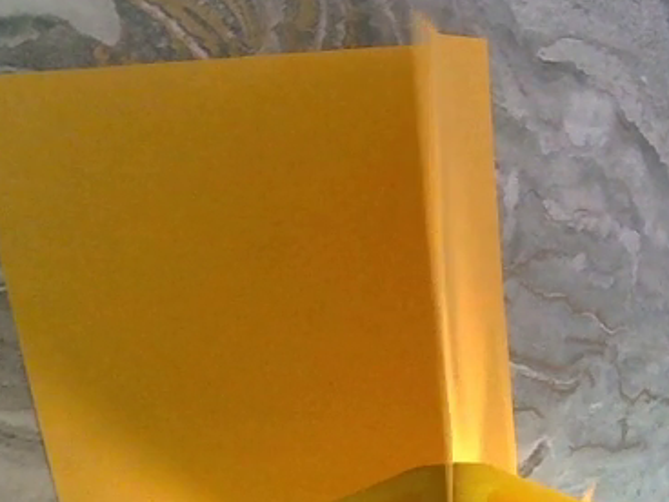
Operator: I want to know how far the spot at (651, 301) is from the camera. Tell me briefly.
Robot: It's roughly 0.212m from the lens.
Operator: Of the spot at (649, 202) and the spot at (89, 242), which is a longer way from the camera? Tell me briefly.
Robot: Farther: the spot at (649, 202)
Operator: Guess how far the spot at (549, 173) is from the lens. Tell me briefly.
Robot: I'd estimate 0.170m.
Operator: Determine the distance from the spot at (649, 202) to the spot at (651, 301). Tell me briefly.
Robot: About 0.031m, straight-line.
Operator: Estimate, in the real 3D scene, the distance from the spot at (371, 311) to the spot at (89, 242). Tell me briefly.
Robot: Estimated: 0.048m.
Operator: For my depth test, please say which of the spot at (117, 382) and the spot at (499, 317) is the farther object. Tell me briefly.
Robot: I'd go with the spot at (499, 317).
